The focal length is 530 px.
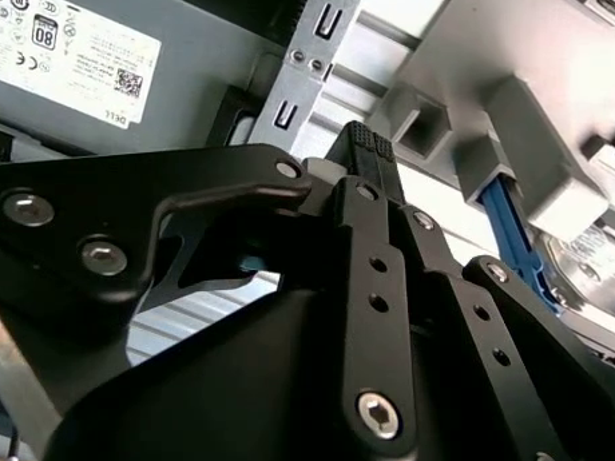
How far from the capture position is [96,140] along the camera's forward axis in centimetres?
22.4

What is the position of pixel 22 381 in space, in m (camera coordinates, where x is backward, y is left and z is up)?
(-0.069, 0.036, -0.019)

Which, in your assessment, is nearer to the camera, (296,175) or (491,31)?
(296,175)

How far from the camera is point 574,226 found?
0.24m

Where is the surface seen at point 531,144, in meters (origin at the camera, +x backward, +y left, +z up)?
(-0.281, -0.122, 0.047)

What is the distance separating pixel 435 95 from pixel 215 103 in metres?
0.20

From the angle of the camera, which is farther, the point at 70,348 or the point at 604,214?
the point at 604,214

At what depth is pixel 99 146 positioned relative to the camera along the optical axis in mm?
226

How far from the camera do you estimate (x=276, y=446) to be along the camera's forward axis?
64mm

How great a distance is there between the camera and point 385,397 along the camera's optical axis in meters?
0.07

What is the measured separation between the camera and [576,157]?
0.37 m

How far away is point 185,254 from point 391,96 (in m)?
0.29

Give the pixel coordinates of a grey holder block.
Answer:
[542, 151]

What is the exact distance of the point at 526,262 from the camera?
28.3 centimetres

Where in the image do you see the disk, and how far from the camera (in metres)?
[600,293], 0.281 metres

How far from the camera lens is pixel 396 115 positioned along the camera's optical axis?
0.34 metres

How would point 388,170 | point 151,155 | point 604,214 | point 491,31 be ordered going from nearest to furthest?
point 151,155, point 388,170, point 491,31, point 604,214

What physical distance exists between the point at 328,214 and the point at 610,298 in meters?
0.23

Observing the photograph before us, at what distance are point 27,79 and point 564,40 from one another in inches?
12.05
